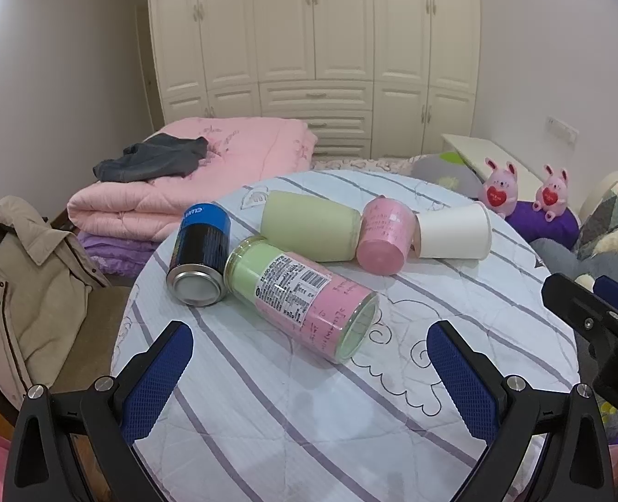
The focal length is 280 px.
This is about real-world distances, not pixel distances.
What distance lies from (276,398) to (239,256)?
0.131 meters

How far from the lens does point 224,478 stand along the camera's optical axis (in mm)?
149

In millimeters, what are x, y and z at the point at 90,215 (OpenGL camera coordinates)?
(-885, 137, -896)

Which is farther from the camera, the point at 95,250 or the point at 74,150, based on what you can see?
the point at 74,150

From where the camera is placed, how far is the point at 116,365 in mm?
220

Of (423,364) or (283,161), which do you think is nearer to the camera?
(423,364)

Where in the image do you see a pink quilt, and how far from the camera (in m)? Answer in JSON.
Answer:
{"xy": [195, 187], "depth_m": 0.850}

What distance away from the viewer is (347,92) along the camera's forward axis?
1.732 m

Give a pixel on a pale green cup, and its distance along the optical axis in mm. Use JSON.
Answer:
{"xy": [310, 227], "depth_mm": 301}

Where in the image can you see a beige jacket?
(6, 293)

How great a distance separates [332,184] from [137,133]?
138.07 inches

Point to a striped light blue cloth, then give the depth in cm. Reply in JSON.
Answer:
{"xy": [314, 422], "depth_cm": 19.0}

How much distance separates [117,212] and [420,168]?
1.341m

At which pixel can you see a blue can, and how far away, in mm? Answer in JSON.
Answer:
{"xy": [199, 256], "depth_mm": 264}

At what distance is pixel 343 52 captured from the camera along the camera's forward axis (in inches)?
61.13

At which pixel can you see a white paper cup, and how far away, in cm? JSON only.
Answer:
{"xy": [452, 231], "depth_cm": 29.5}

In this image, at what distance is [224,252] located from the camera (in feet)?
0.964

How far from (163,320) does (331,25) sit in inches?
77.36

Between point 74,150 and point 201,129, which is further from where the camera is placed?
point 74,150

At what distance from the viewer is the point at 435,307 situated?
27.2 cm

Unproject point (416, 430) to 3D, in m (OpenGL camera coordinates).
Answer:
(0.084, -0.142, -0.178)

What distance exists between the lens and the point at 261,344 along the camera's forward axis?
9.80 inches

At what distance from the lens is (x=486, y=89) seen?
4.787 ft
